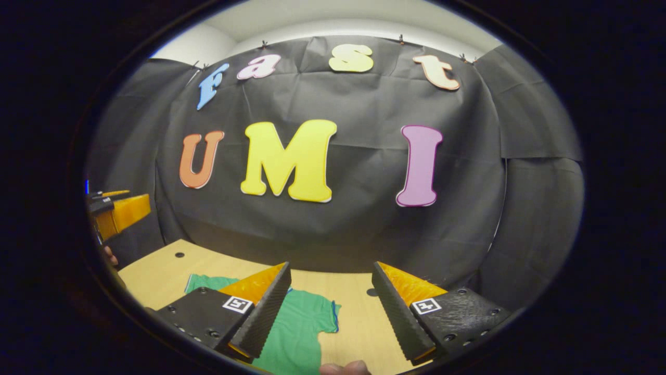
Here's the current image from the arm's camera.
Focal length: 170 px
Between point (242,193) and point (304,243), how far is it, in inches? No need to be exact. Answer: It comes to 12 inches.
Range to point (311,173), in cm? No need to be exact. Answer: 54 centimeters or so.
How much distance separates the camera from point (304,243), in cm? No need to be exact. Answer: Maybe 57 centimeters.
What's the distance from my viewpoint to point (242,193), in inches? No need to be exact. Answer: Estimated at 22 inches.
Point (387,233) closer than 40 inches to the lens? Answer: yes
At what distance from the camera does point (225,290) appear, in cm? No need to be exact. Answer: It's 7 centimeters away.
